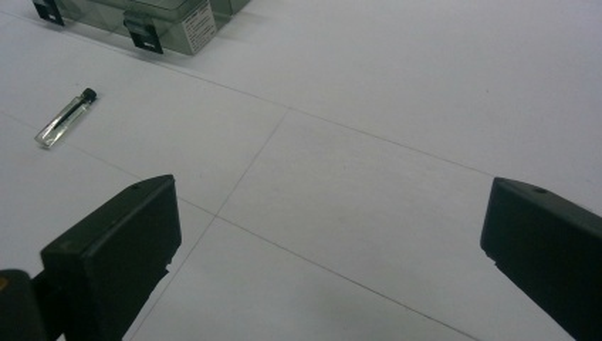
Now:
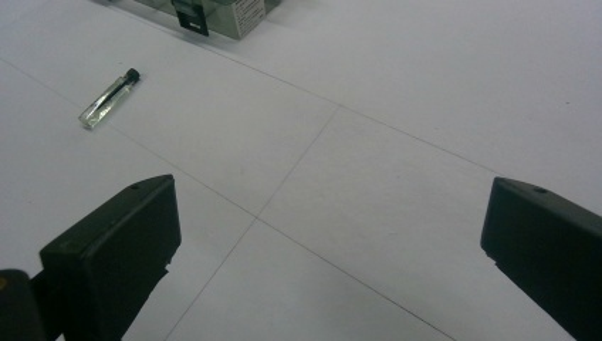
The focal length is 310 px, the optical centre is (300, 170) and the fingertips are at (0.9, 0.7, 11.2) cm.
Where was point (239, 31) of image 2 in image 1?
[192, 48]
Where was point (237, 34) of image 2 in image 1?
[191, 50]
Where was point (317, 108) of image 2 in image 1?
[269, 112]
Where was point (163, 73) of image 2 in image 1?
[120, 91]
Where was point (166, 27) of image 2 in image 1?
[121, 48]
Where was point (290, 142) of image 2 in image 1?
[244, 145]
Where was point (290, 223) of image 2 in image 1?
[249, 218]
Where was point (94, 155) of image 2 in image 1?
[52, 173]
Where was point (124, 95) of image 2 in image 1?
[81, 113]
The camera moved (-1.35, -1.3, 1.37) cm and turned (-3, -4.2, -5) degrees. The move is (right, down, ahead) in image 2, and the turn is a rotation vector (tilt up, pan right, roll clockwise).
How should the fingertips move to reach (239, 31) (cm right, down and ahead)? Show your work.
Same point in image 1: (192, 48)
Lens distortion: small
Without the rotation = (192, 48) rotated by (3, 4.2, 5) degrees = (226, 24)
Shift in x = 226 - 239 = -13 px
Pixels from centre = 226 - 300 = -74 px
Depth = (focal length × move right - pixels from centre × move ahead) / shift = (310 × (-1.35) - (-74) × 1.37) / (-13) = (-418.5 - (-101.38)) / (-13) = -317.12 / (-13) = 24.4 cm
Right of the camera = (x - centre x) × depth / focal length = (239 - 300) × 24.4 / 310 = -4.8 cm
Down from the camera = (y - centre y) × depth / focal length = (31 - 170) × 24.4 / 310 = -10.9 cm
From the fingertips = (right, down, depth) - fingertips = (-4.8, -10.9, 24.4) - (0.9, 0.7, 11.2) = (-5.7, -11.6, 13.2) cm
Would closing now pinch that exact spot? no
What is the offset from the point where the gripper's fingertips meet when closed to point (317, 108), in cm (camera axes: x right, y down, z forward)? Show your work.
Same point in image 1: (269, 112)
Lens distortion: small
Without the rotation = (269, 112) rotated by (3, 4.2, 5) degrees = (297, 94)
Shift in x = 297 - 317 = -20 px
Pixels from centre = 297 - 300 = -3 px
Depth = (focal length × move right - pixels from centre × move ahead) / shift = (310 × (-1.35) - (-3) × 1.37) / (-20) = (-418.5 - (-4.11)) / (-20) = -414.39 / (-20) = 20.7 cm
Right of the camera = (x - centre x) × depth / focal length = (317 - 300) × 20.7 / 310 = 1.1 cm
Down from the camera = (y - centre y) × depth / focal length = (108 - 170) × 20.7 / 310 = -4.1 cm
From the fingertips = (right, down, depth) - fingertips = (1.1, -4.1, 20.7) - (0.9, 0.7, 11.2) = (0.2, -4.8, 9.5) cm
Would closing now pinch that exact spot? no
